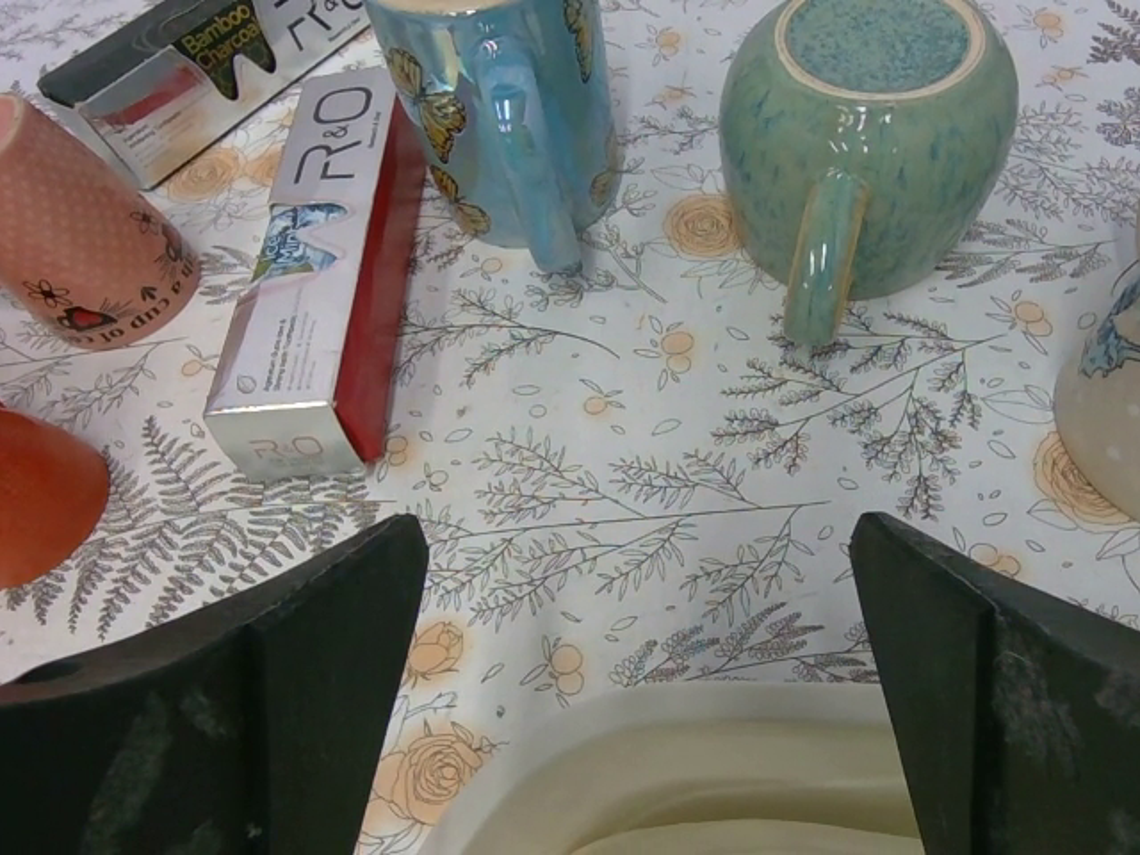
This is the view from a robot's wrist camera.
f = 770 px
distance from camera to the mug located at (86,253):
30 centimeters
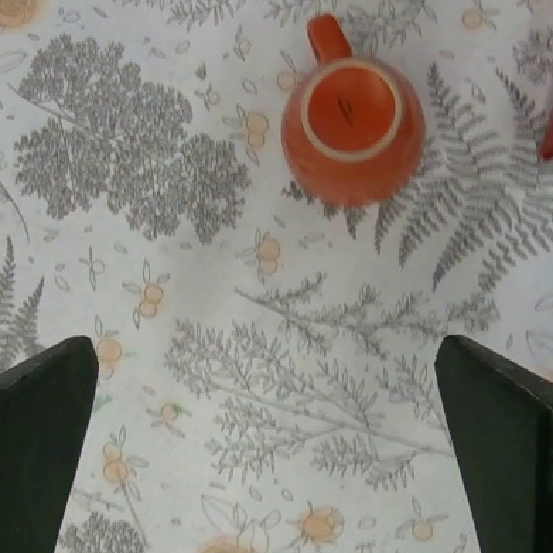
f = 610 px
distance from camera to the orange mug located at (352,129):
23 centimeters
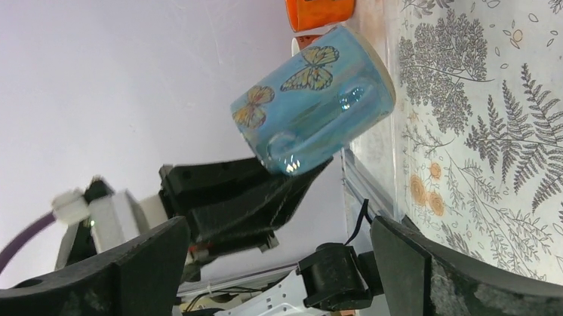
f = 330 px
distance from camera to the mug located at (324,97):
22 centimeters
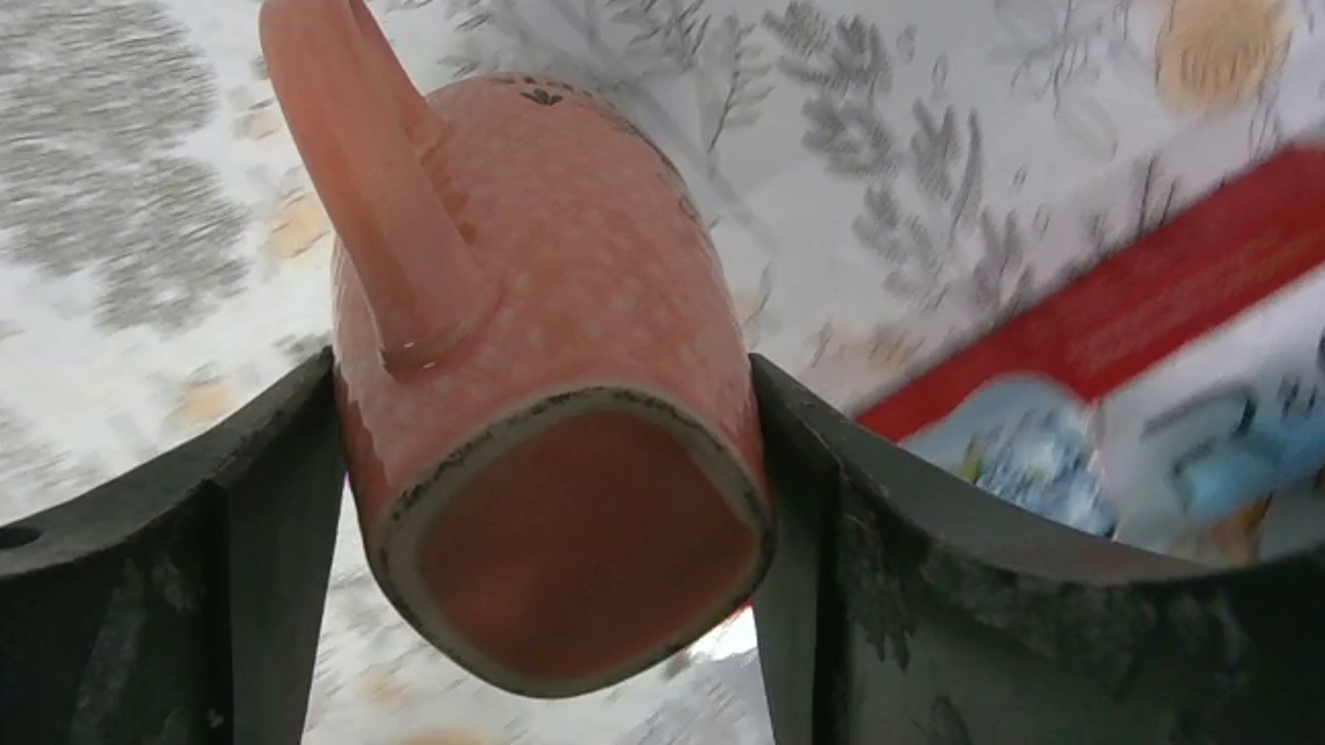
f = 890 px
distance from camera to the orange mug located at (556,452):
10 centimeters
